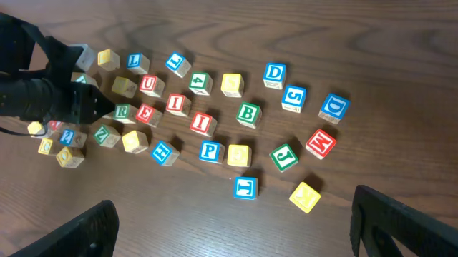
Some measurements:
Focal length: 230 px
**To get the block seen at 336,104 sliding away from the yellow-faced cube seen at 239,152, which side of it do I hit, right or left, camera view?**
Left

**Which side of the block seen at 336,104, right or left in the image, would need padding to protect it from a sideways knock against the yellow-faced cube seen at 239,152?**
Left

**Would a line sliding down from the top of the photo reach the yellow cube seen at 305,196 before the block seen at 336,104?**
No

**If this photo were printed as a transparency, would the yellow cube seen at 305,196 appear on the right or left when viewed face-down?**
Left

